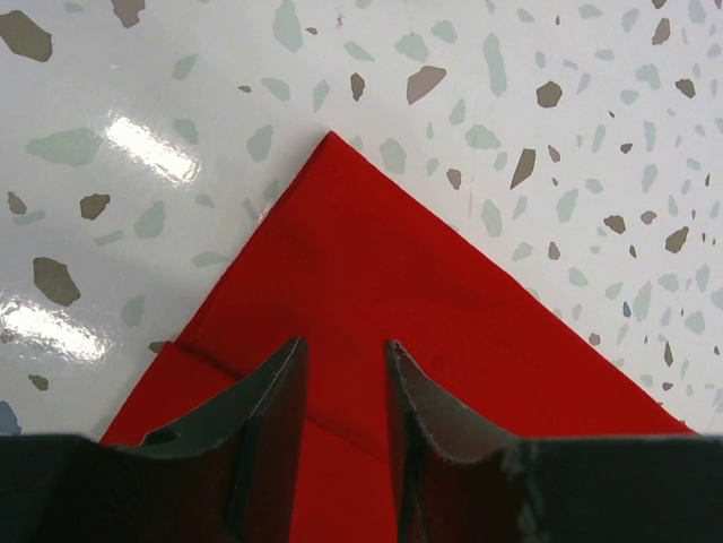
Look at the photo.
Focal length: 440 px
I want to know how far the surface at (x=364, y=459) is from the surface at (x=615, y=60).
Approximately 27.3 cm.
Depth of the surface at (x=555, y=42) from the viewer?
About 24.8 cm.
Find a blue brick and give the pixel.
The camera can't see the blue brick from here.
I want to know how far the red cloth at (x=373, y=272) is from the camera.
The red cloth at (x=373, y=272) sits about 21.5 cm away.
